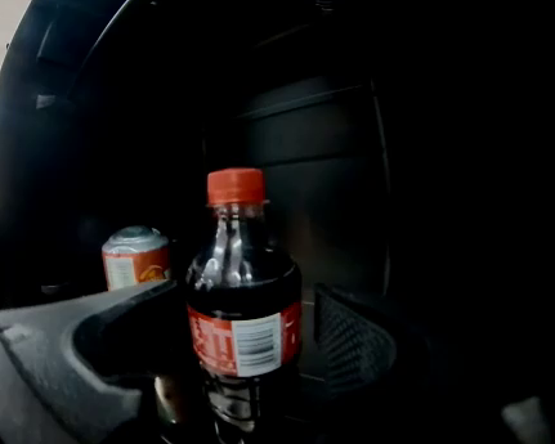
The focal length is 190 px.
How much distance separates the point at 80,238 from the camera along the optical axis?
15.7 centimetres

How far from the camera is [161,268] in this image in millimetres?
153

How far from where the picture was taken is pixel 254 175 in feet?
0.279

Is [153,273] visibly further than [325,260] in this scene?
No

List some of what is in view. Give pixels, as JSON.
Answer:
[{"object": "cola bottle", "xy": [244, 310]}]

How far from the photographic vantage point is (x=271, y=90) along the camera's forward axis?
25.1cm

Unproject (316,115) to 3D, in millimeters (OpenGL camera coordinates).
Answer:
(56, 141, -238)

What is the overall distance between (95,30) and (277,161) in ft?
1.050

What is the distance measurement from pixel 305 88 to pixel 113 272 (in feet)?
1.017

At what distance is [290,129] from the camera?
25.6cm

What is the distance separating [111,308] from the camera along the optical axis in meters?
0.048

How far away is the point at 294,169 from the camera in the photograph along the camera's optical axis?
0.266 m

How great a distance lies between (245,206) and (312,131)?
0.208 m

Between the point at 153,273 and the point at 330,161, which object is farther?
the point at 330,161

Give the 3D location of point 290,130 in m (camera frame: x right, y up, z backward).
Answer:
(0.021, 0.128, -0.256)

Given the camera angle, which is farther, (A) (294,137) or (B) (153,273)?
(A) (294,137)

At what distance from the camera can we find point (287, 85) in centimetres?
24.1

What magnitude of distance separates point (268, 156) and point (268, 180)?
3.7 cm
